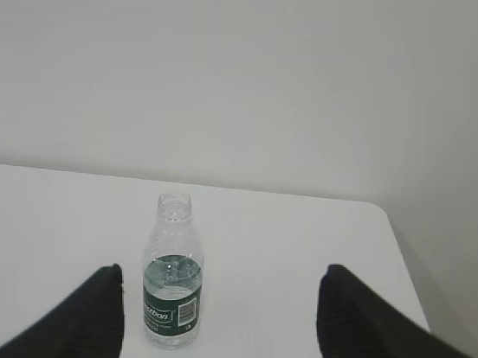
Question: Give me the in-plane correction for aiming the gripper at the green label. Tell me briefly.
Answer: 4.3cm left and 20.7cm down, roughly.

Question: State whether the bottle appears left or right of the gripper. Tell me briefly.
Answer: That's left.

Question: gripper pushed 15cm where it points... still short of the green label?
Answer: yes

